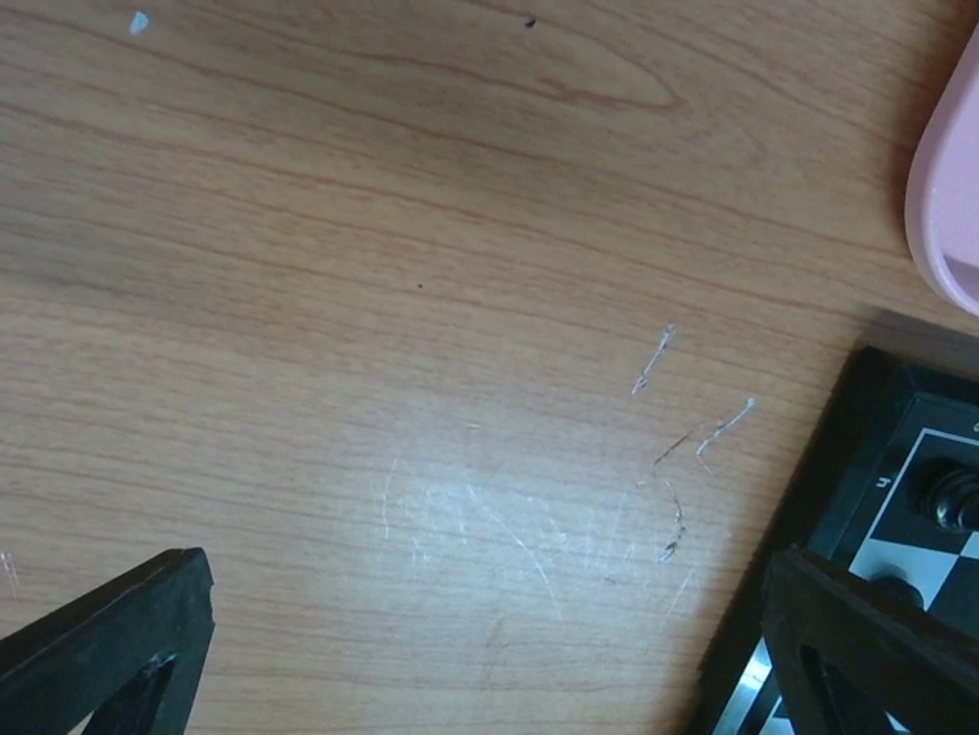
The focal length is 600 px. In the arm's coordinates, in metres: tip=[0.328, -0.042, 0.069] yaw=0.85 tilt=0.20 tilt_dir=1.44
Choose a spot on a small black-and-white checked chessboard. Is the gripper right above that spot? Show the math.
Small black-and-white checked chessboard: at (915, 427)
Spot straight below the gripper: (449, 439)
Offset right in the image ≈ 0.115 m
Offset up in the image ≈ 0.002 m
Image right, in the arm's axes = (cos(yaw), sin(yaw)) = (cos(0.85), sin(0.85)) = (0.660, 0.751)
Image up, in the arm's axes = (-sin(yaw), cos(yaw)) = (-0.751, 0.660)
Move = offset right × image right + offset up × image up = 0.115 × (0.660, 0.751) + 0.002 × (-0.751, 0.660) = (0.074, 0.088) m
Goal = tip + move = (0.328, -0.042) + (0.074, 0.088) = (0.402, 0.046) m
Length of the move = √(0.074² + 0.088²) = 0.115 m
Lined up (within 0.02 m)? 0.115 ≥ 0.02, so no
